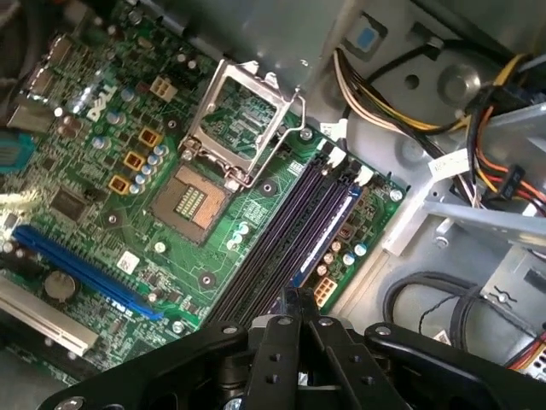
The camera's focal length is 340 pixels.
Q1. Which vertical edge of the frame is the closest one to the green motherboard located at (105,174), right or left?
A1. Left

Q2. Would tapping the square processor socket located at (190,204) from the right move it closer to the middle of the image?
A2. No

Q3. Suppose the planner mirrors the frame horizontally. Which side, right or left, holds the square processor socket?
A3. Right

